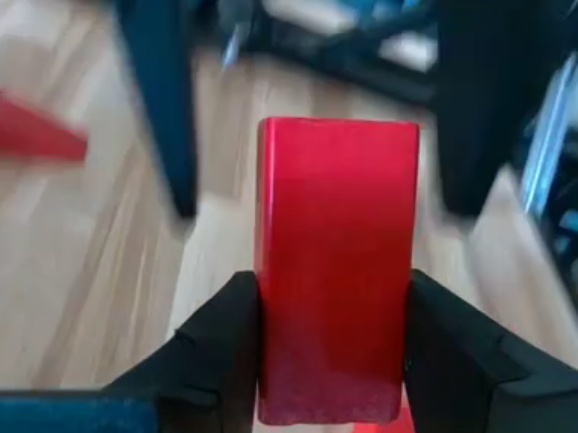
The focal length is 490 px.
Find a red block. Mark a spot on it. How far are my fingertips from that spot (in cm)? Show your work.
Where the fingertips would meet: pixel (329, 298), depth ~ 11.0 cm
Red block: pixel (335, 163), depth ~ 9.3 cm
Forward = object depth - fingertip depth = 9.3 - 11.0 = -1.7 cm
Right of the fingertips ~ 0.0 cm
Down from the fingertips ~ -2.8 cm
Straight-line distance = sqrt(forward**2 + right**2 + down**2) = sqrt((-1.7)**2 + 0.0**2 + (-2.8)**2) = 3.3 cm
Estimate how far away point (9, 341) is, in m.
0.231
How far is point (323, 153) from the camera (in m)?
0.092
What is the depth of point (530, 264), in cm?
41.9
